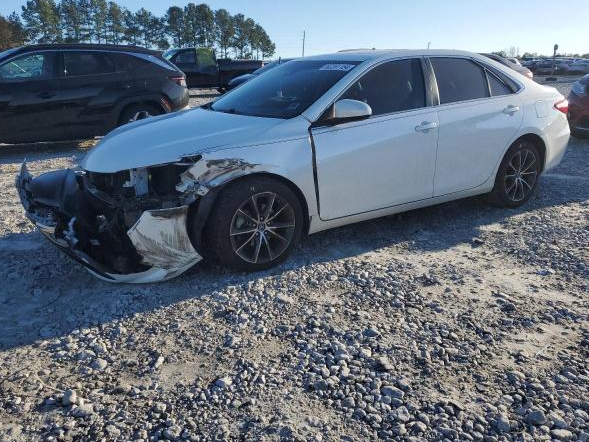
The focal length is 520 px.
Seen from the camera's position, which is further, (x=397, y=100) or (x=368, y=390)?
(x=397, y=100)

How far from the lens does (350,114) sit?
13.3 feet

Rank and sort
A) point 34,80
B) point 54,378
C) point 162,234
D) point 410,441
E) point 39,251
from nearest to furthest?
1. point 410,441
2. point 54,378
3. point 162,234
4. point 39,251
5. point 34,80

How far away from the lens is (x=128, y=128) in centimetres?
437

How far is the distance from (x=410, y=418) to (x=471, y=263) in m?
2.10

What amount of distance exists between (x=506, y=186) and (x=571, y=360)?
2.87m

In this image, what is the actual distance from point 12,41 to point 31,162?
69.7m

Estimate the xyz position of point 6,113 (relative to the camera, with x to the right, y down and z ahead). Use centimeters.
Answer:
(-443, -165, 802)

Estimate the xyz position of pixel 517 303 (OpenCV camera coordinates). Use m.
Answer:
(1.53, 0.56, 3.57)

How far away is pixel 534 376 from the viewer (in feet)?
9.10

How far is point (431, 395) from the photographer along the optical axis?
8.60 ft

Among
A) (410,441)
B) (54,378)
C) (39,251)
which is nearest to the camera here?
(410,441)

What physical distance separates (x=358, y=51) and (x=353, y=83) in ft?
3.04

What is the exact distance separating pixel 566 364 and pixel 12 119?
818 cm

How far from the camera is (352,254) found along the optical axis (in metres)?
4.43

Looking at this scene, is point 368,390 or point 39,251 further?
point 39,251

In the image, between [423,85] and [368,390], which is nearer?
[368,390]

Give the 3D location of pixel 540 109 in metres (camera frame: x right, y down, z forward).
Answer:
(2.62, -1.19, 5.53)

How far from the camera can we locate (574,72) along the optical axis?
40724mm

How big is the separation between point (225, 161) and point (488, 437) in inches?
93.5

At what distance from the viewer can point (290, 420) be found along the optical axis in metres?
2.46

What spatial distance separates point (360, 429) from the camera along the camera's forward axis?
240 centimetres

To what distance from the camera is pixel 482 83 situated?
17.0 feet
